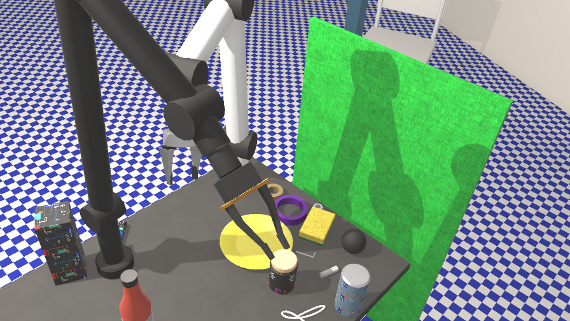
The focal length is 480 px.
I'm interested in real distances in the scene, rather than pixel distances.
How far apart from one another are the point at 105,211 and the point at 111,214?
0.017 metres

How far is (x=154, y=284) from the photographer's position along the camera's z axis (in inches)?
45.52

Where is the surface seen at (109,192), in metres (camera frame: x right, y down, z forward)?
(-0.374, 0.068, 1.014)

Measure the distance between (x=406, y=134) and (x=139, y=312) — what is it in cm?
91.2

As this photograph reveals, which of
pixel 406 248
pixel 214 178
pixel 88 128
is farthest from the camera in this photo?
pixel 406 248

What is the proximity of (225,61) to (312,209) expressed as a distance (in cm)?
48.5

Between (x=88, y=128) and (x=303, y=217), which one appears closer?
(x=88, y=128)

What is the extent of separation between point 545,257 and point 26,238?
8.027 feet

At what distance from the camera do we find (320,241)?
127.9cm

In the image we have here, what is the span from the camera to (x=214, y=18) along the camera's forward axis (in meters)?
1.011

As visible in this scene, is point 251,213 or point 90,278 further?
point 251,213

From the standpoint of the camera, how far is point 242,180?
745 mm

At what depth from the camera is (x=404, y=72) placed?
53.41 inches

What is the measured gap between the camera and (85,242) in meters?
1.242

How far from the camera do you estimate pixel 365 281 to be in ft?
3.463

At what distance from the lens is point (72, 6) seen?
72.5 cm

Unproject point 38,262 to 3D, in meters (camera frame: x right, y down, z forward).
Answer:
(-1.074, 0.445, 2.079)
